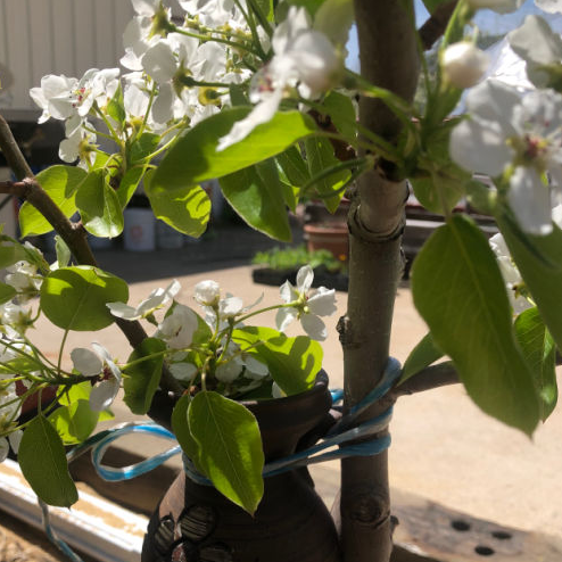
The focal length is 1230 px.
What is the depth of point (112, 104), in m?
0.542
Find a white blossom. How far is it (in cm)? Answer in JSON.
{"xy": [288, 73], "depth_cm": 38.8}
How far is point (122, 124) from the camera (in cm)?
53.8
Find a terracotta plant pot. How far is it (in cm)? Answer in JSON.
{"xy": [247, 558], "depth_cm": 59.1}
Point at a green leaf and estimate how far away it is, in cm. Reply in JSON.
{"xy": [473, 320], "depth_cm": 40.4}
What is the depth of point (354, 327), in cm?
55.8
